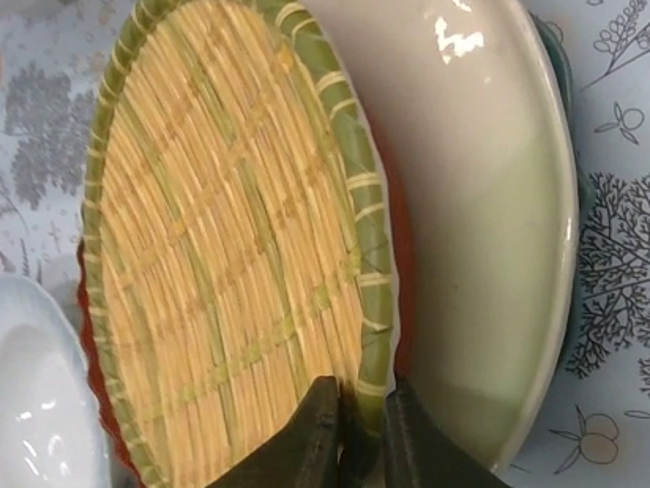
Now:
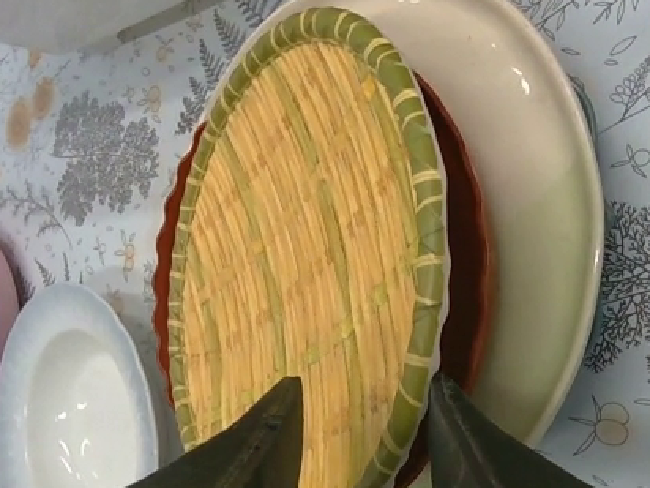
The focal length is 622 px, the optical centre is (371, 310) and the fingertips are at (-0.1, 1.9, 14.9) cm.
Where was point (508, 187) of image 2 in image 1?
[463, 162]
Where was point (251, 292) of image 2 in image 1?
[178, 278]
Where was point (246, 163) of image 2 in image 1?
[154, 133]
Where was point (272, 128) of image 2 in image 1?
[178, 94]
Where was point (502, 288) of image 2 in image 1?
[458, 284]
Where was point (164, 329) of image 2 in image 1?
[87, 317]
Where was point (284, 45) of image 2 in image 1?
out of view
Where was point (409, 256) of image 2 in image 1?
[350, 265]
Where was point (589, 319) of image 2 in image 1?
[561, 321]
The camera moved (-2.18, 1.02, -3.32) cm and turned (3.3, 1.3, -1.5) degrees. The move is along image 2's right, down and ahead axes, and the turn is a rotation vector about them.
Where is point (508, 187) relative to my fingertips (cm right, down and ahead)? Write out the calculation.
In image 1: (463, 162)
Lens distortion: small
Without the rotation = (463, 162) rotated by (-3.3, -1.3, 1.5) degrees = (451, 202)
Shift in x = 451 - 508 = -57 px
Pixels from centre = 451 - 371 = 80 px
Depth = (focal length × move right - pixels from centre × move ahead) / shift = (622 × (-2.18) - 80 × (-3.32)) / (-57) = (-1355.96 - (-265.6)) / (-57) = -1090.36 / (-57) = 19.1 cm
Right of the camera = (x - centre x) × depth / focal length = (508 - 371) × 19.1 / 622 = 4.2 cm
Down from the camera = (y - centre y) × depth / focal length = (187 - 310) × 19.1 / 622 = -3.8 cm
Offset = (right, down, depth) - fingertips = (4.2, -3.8, 19.1) - (-0.1, 1.9, 14.9) = (4.3, -5.7, 4.2) cm
Is that point where the fingertips would close? no
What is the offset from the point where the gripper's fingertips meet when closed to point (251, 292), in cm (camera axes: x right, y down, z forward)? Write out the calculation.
In image 1: (178, 278)
Lens distortion: small
Without the rotation = (178, 278) rotated by (-3.3, -1.3, 1.5) degrees = (163, 308)
Shift in x = 163 - 251 = -88 px
Pixels from centre = 163 - 371 = -208 px
Depth = (focal length × move right - pixels from centre × move ahead) / shift = (622 × (-2.18) - (-208) × (-3.32)) / (-88) = (-1355.96 - 690.56) / (-88) = -2046.52 / (-88) = 23.3 cm
Right of the camera = (x - centre x) × depth / focal length = (251 - 371) × 23.3 / 622 = -4.5 cm
Down from the camera = (y - centre y) × depth / focal length = (292 - 310) × 23.3 / 622 = -0.7 cm
Offset = (right, down, depth) - fingertips = (-4.5, -0.7, 23.3) - (-0.1, 1.9, 14.9) = (-4.4, -2.6, 8.4) cm
Is that point where the fingertips would close? no
